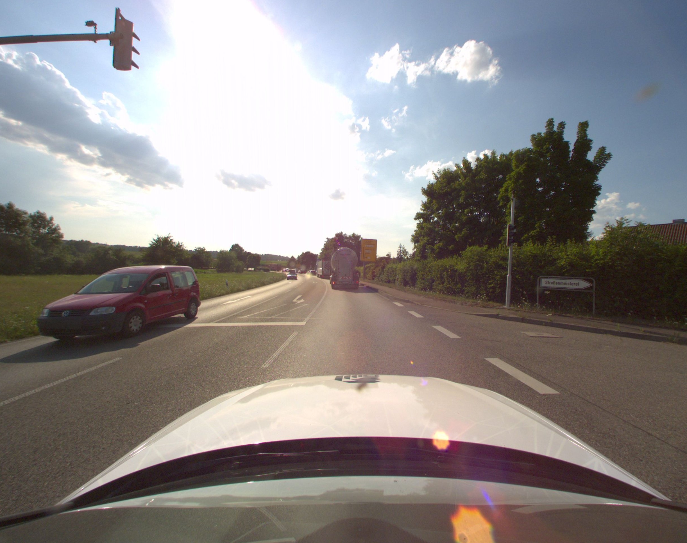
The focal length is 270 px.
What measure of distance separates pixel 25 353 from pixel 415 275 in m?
19.9

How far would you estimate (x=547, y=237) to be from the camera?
1301cm

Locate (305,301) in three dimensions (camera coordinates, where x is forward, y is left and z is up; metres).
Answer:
(14.97, 2.08, -1.62)

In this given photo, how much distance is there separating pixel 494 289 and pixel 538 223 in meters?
4.48

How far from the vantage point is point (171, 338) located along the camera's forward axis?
22.1ft

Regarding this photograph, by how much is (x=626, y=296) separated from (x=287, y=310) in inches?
480

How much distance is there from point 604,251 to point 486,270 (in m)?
4.20

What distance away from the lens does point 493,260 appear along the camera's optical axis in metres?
12.2

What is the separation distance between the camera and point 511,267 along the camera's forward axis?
10939 mm

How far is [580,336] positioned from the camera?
22.2 ft

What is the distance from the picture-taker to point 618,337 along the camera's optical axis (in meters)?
6.72

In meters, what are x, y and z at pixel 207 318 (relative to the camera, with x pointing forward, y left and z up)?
(10.00, 4.87, -1.66)

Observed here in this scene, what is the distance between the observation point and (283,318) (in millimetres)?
9497

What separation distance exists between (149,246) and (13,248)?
24116 millimetres

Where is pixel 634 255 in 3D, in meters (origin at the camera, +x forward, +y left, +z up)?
(9.08, -10.10, 0.55)

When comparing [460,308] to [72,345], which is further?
[460,308]

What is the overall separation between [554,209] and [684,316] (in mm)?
6181

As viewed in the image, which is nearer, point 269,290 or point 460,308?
point 460,308

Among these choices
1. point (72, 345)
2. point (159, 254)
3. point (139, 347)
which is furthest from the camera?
point (159, 254)

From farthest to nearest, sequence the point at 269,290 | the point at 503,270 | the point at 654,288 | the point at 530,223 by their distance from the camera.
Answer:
1. the point at 269,290
2. the point at 530,223
3. the point at 503,270
4. the point at 654,288

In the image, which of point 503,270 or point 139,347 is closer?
point 139,347

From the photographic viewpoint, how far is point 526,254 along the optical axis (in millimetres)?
11111

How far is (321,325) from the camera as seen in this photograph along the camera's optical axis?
791cm
